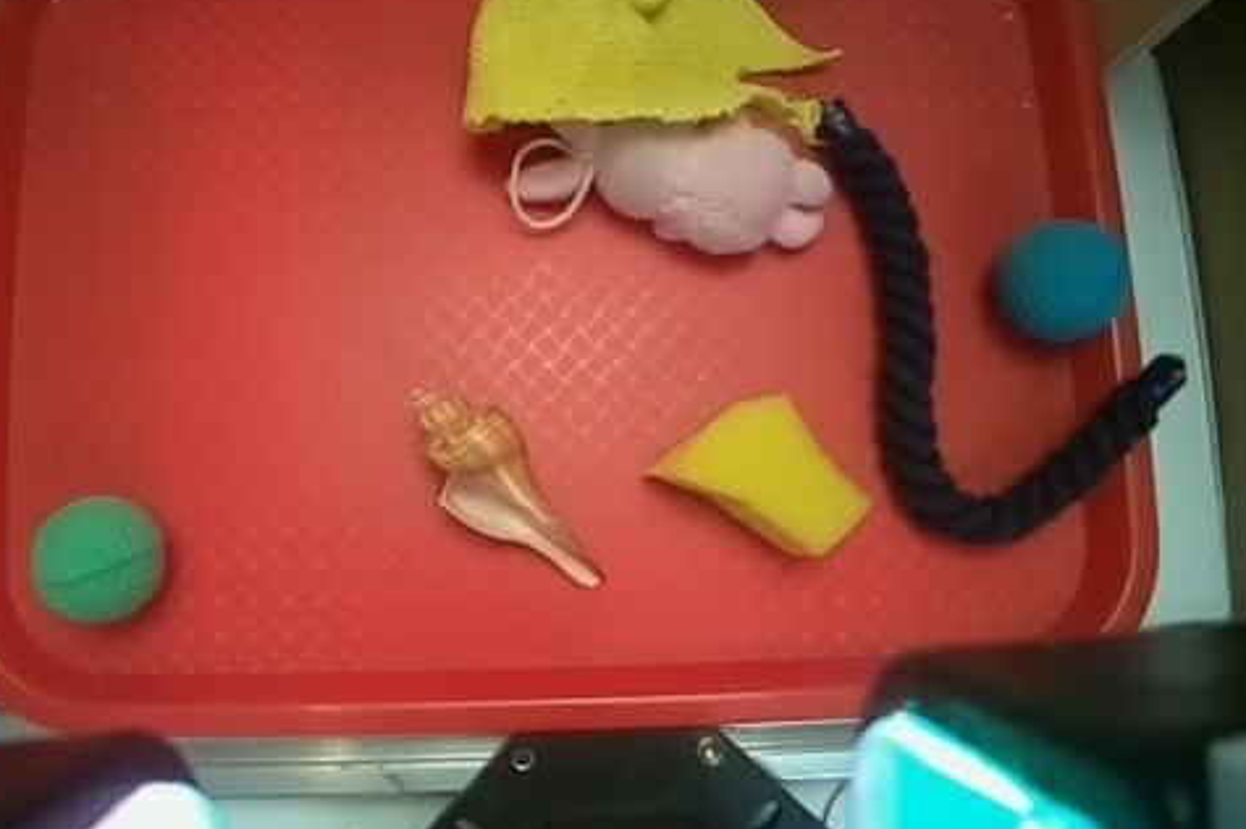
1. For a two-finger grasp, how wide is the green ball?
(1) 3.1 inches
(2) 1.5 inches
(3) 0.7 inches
2
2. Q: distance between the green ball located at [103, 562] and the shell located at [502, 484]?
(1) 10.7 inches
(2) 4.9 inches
2
